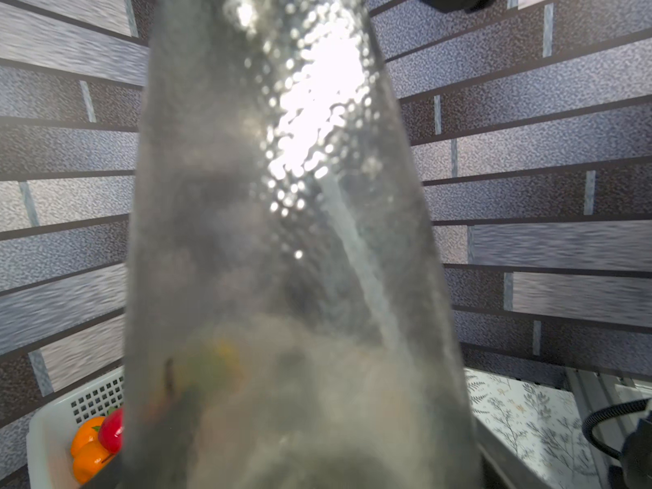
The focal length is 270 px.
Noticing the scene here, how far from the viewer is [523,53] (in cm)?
49.8

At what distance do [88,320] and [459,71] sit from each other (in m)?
0.843

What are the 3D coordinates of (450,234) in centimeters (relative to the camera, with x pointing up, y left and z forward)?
(2.1, -27.0, 61.9)

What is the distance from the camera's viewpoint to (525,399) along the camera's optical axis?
49.9 centimetres

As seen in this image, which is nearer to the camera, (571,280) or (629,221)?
(629,221)

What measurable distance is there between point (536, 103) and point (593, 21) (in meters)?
0.116

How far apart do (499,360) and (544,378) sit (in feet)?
0.253

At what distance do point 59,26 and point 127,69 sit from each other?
0.368ft

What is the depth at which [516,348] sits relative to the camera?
0.603 meters

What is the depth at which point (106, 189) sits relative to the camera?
0.523 m

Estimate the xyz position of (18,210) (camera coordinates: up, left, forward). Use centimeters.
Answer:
(5.3, 50.5, 41.8)

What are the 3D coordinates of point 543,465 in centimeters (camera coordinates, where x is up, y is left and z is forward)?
(-27.9, -29.3, 39.2)

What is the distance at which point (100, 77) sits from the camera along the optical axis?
1.690ft

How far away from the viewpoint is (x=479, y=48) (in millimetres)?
524

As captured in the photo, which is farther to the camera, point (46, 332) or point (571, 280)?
point (571, 280)

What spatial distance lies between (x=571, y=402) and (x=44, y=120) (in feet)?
3.297

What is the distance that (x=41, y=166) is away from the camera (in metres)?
0.441

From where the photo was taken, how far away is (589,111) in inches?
18.77

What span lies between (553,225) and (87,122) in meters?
0.895

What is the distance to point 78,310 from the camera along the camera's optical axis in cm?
48.5
